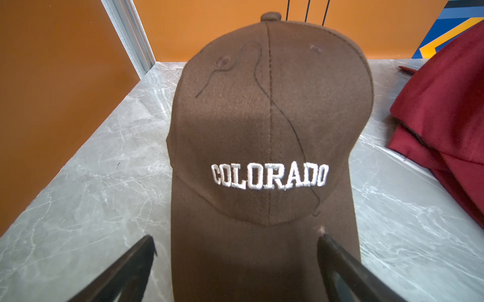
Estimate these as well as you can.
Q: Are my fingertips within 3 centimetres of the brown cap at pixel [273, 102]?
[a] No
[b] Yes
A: a
